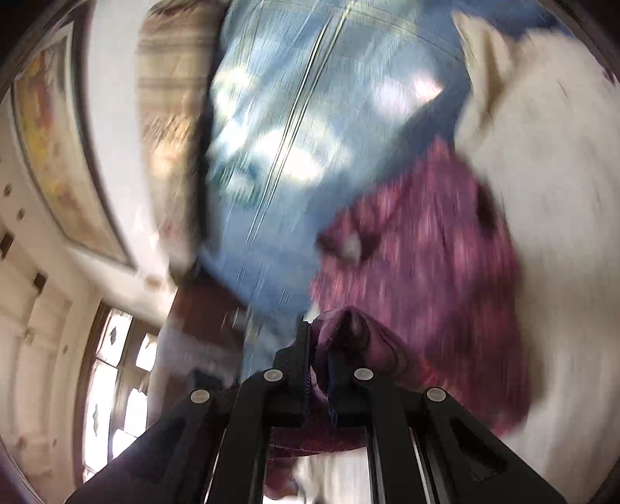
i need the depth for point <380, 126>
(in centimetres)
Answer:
Looks like 26.4 centimetres.
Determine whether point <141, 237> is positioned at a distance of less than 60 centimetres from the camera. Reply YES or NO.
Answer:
NO.
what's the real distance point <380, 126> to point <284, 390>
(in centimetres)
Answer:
They're about 31.0 centimetres apart.
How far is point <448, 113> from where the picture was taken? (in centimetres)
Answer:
Looks like 20.3 centimetres.
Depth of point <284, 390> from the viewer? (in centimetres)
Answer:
Depth: 7.3 centimetres.
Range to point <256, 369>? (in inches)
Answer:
Approximately 27.9 inches.
